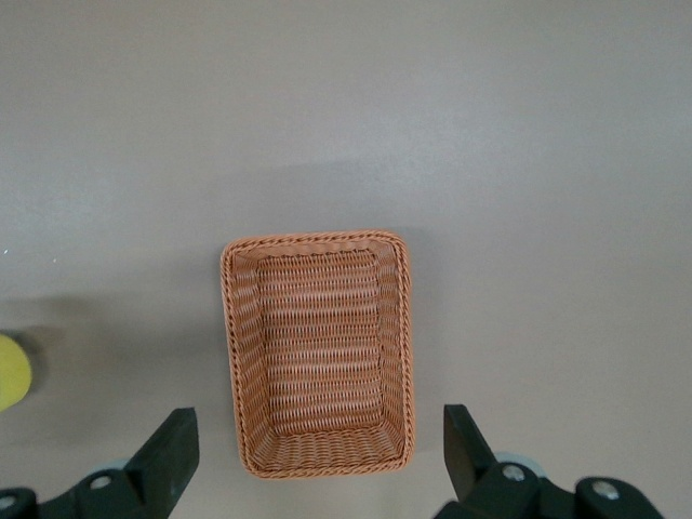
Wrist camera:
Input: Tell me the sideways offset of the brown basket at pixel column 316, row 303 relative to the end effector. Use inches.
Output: left 1.3 inches
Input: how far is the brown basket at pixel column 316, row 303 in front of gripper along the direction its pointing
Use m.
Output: 0.441 meters
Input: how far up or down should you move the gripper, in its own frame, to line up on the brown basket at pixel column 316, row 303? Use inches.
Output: down 2.1 inches
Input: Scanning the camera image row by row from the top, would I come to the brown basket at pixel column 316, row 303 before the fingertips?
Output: yes
